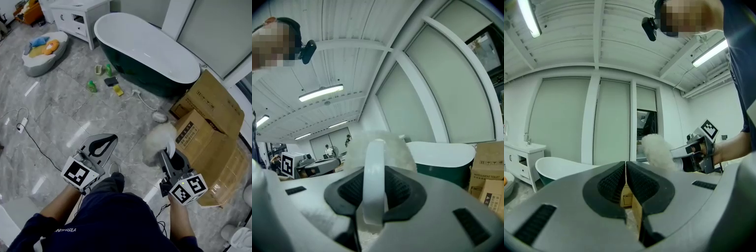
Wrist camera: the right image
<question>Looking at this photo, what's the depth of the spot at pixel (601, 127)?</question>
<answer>about 1.48 meters</answer>
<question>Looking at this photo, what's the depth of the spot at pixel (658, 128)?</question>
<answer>about 1.95 meters</answer>
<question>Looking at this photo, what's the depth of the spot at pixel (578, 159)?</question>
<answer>about 1.23 meters</answer>
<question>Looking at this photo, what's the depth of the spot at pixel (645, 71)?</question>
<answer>about 1.64 meters</answer>
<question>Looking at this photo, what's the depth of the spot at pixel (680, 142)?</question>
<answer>about 1.96 meters</answer>
